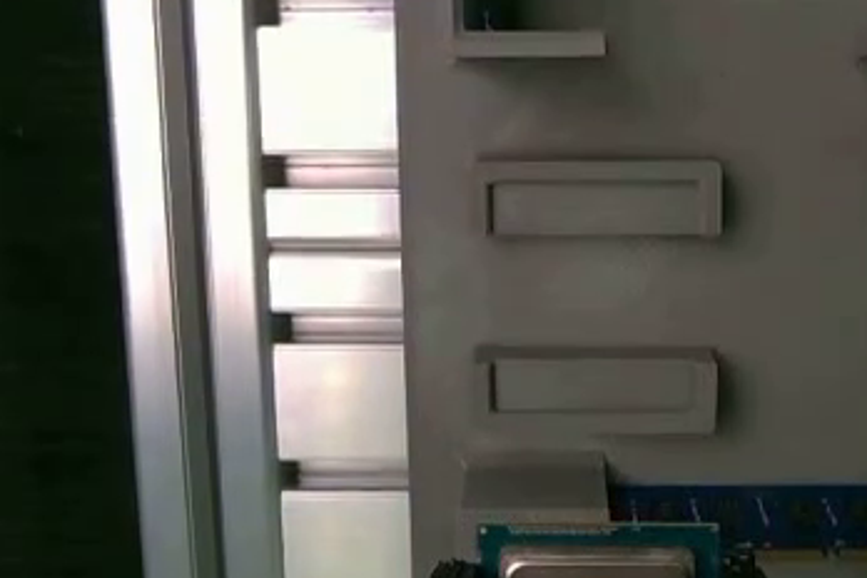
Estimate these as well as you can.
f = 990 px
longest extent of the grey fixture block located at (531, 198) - 0.06 metres.
